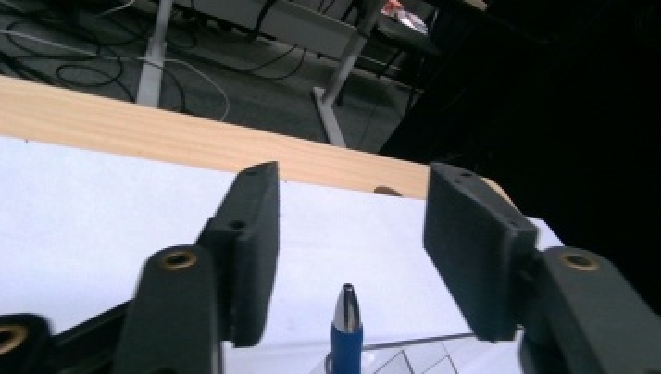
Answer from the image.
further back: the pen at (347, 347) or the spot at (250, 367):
the spot at (250, 367)
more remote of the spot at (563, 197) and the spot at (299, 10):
the spot at (299, 10)
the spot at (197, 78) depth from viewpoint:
1.547 meters
